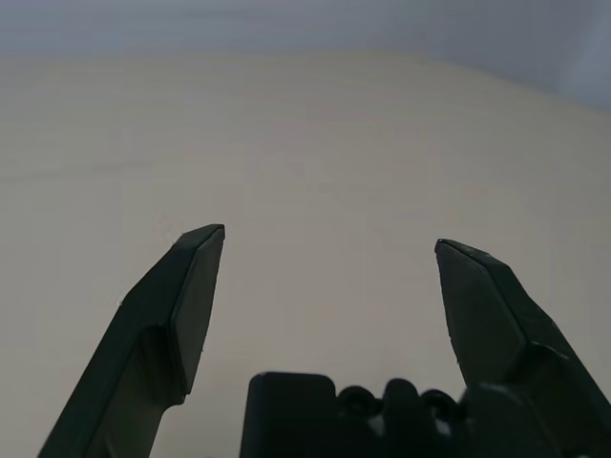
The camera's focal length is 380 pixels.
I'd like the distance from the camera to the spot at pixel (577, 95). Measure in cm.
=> 63.8cm.
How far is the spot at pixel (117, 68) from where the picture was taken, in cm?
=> 69.1cm.
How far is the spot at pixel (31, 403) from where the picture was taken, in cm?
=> 18.2cm.
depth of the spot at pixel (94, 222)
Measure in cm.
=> 31.0cm.
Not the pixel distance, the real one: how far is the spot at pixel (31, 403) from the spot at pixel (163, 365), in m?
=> 0.157m.
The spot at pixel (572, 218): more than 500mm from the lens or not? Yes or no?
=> No.
